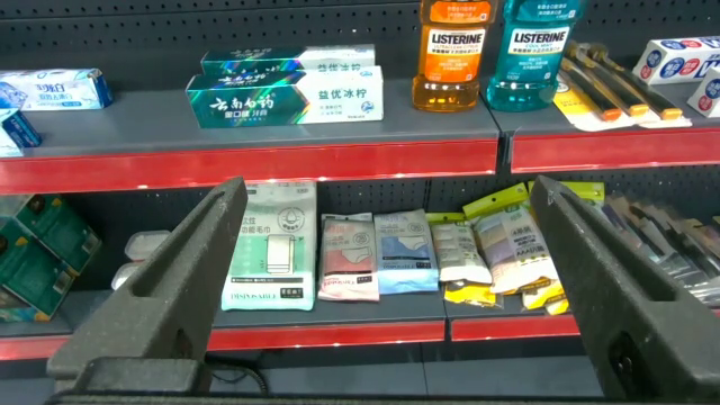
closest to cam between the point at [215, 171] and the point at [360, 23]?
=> the point at [215, 171]
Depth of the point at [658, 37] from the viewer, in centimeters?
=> 65.8 cm
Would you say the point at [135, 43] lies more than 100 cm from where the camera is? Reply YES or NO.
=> NO
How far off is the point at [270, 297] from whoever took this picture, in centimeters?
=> 70.6 cm
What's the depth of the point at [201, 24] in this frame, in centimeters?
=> 59.0 cm
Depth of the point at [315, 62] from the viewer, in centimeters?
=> 44.1 cm
